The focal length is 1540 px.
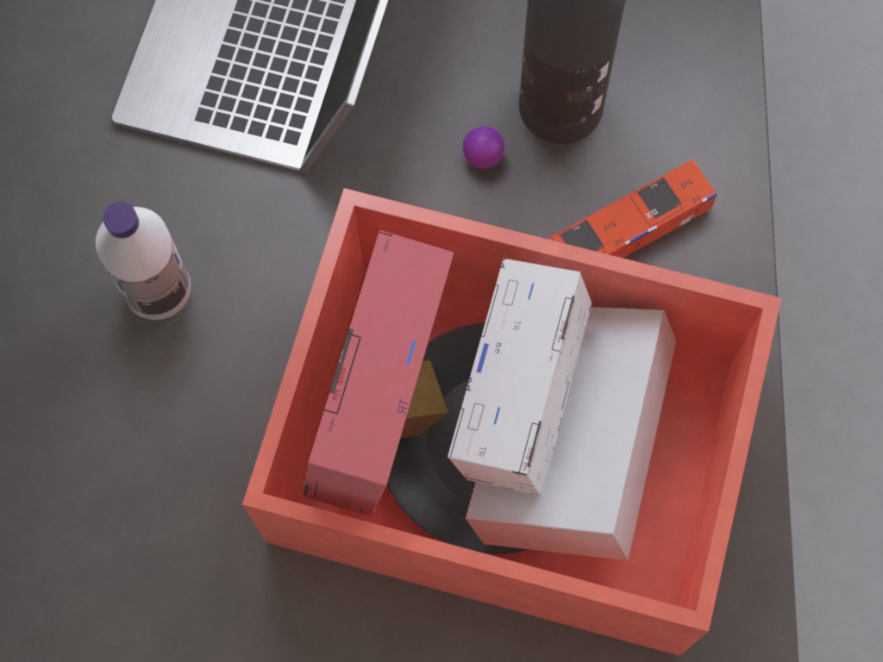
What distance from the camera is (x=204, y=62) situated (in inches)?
63.06

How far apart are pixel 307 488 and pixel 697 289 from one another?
38.2 cm

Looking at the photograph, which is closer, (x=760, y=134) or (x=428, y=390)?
(x=428, y=390)

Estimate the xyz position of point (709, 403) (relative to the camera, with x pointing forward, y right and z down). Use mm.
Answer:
(1489, 260, 71)

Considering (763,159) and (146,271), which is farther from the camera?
(763,159)

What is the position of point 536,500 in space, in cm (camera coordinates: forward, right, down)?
(132.9, 8.2, 14.7)

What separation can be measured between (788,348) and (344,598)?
3.891 feet

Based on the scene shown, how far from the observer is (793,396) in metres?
2.387

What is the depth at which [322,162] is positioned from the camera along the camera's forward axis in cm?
157.7

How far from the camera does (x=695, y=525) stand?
144.1 centimetres

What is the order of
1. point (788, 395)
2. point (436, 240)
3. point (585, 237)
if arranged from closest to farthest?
point (436, 240), point (585, 237), point (788, 395)

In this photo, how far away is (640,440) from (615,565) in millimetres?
157

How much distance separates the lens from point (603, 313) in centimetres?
141.2

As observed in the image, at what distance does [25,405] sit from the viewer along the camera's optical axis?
149.7 centimetres

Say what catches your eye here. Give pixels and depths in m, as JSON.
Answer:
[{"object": "ball", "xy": [483, 146], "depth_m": 1.537}, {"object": "bottle", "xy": [142, 261], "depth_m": 1.398}]

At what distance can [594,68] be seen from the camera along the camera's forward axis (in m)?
1.439

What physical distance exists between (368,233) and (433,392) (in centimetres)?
16.1

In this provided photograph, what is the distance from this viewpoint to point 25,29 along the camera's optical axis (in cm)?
162.9
